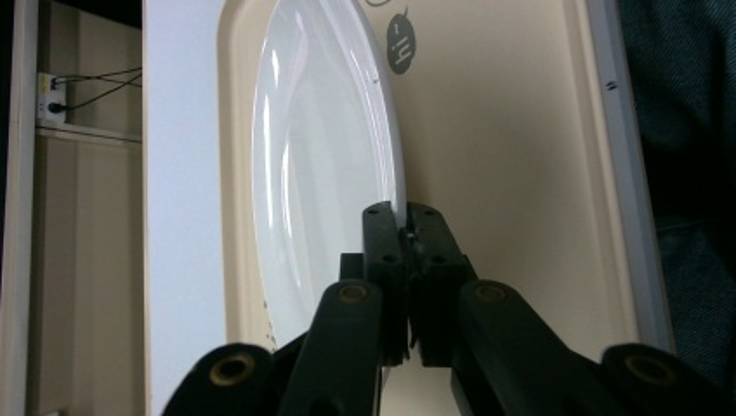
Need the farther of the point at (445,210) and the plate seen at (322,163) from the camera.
the plate seen at (322,163)

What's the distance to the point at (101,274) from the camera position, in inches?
55.4 inches

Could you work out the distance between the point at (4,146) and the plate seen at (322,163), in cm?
117.2 centimeters

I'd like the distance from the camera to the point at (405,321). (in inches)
3.3 inches

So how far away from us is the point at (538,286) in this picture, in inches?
5.9 inches

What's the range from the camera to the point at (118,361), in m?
1.406 meters

